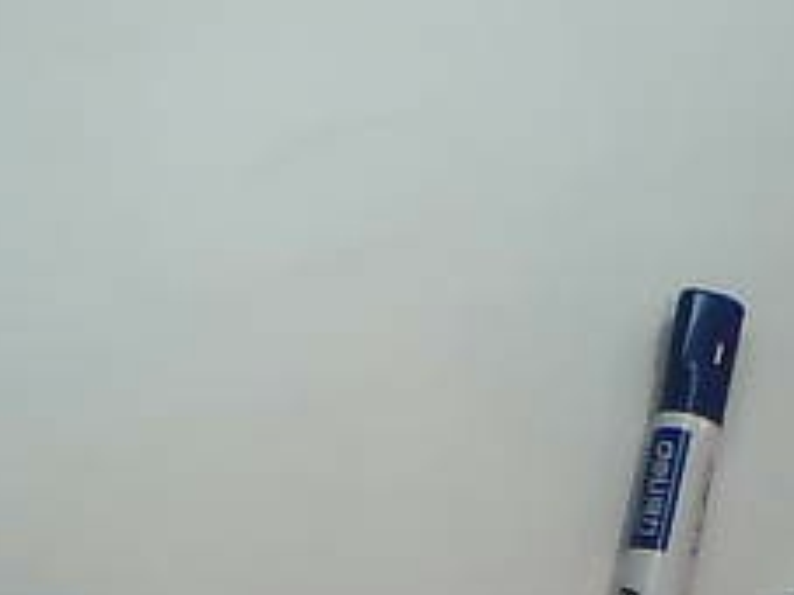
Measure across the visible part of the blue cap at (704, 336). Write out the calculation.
True size ≈ 2.9 cm
Edge pixels: (690, 409), (713, 292)
Size in pixels = √((713 - 690)² + (409 - 292)²) = 119 px
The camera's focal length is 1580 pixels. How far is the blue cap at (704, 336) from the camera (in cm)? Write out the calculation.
Distance from the camera = focal length · true size / size in pixels = 1580 · 2.9 / 119 = 38.5 cm
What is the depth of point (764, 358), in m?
0.384
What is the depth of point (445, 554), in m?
0.360
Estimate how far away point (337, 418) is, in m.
0.373
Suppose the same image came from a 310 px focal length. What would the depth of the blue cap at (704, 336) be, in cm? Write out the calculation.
Distance from the camera = focal length · true size / size in pixels = 310 · 2.9 / 119 = 7.6 cm
